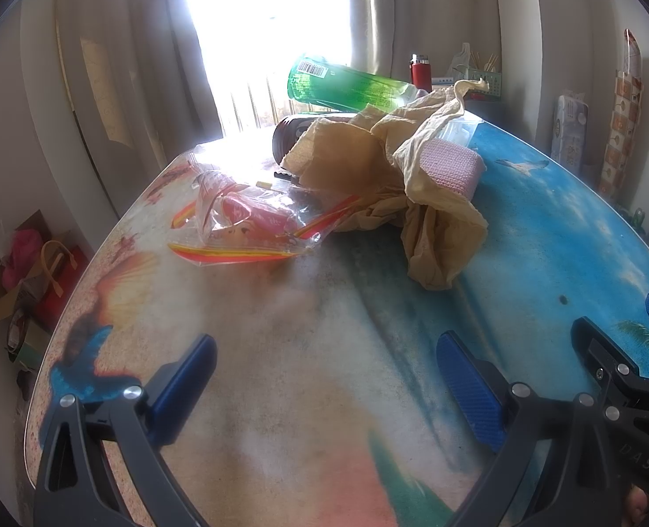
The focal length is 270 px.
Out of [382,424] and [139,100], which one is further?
[139,100]

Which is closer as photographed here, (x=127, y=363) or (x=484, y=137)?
(x=127, y=363)

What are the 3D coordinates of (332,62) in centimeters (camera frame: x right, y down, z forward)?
(0.9, -23.3, 25.0)

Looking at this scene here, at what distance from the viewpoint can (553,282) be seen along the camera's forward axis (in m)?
0.13

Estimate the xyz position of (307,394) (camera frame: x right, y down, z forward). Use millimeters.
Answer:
(-8, 58, 109)

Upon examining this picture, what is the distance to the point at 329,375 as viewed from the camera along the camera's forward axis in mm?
114

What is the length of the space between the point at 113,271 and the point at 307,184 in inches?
7.80

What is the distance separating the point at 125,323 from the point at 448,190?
0.705 ft

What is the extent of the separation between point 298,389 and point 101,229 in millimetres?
1310

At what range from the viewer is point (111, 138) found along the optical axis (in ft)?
2.69

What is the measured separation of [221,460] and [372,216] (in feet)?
0.49

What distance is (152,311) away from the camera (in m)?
0.15

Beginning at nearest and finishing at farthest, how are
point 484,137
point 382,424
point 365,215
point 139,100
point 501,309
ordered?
point 382,424 → point 501,309 → point 365,215 → point 484,137 → point 139,100

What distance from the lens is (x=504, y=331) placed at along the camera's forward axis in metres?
0.11

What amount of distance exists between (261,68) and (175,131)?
0.47m

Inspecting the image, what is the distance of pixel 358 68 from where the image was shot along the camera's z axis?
3.329 ft

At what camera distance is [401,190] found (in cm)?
15.6

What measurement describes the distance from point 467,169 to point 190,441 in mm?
247

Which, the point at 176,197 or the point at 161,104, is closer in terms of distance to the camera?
the point at 176,197

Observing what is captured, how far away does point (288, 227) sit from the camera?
0.16 meters

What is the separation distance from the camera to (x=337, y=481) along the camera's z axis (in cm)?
7.8

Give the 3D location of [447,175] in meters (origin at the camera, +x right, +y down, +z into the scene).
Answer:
(0.088, -0.063, 0.172)

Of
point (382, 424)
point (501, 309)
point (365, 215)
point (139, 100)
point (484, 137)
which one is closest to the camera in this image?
point (382, 424)
